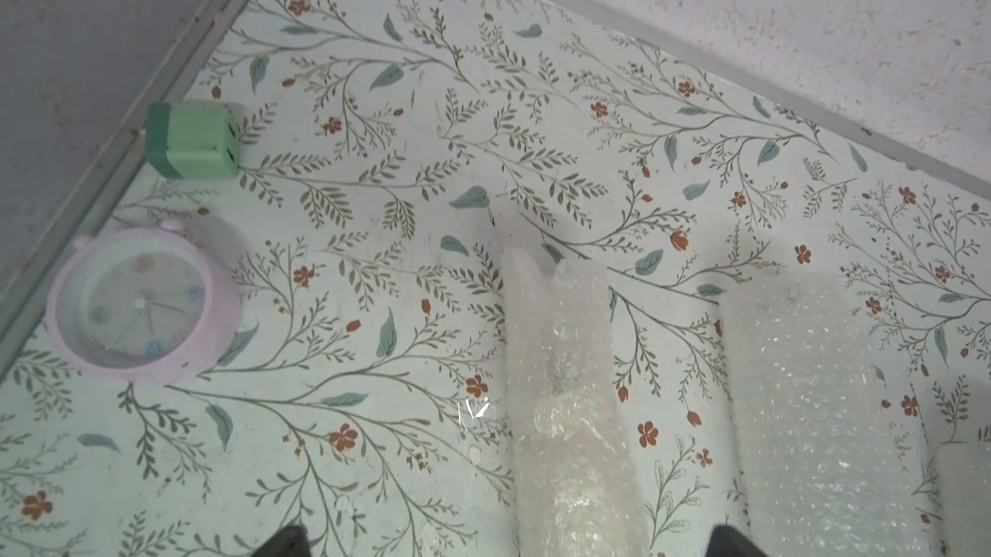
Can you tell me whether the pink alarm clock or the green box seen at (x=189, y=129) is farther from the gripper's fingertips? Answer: The green box
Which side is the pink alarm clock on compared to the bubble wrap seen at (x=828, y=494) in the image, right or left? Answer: Left
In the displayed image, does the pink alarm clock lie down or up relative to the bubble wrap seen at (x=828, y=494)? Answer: Up
